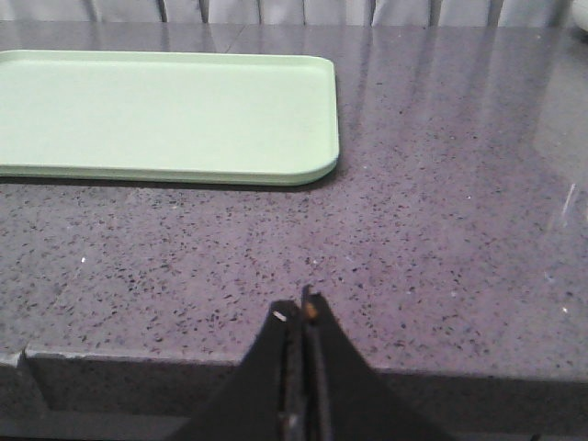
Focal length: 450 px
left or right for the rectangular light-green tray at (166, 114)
left
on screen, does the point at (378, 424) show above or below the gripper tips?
below
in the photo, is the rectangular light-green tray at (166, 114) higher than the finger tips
yes
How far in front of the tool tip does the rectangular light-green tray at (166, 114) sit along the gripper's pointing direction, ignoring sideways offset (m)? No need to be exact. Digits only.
0.29
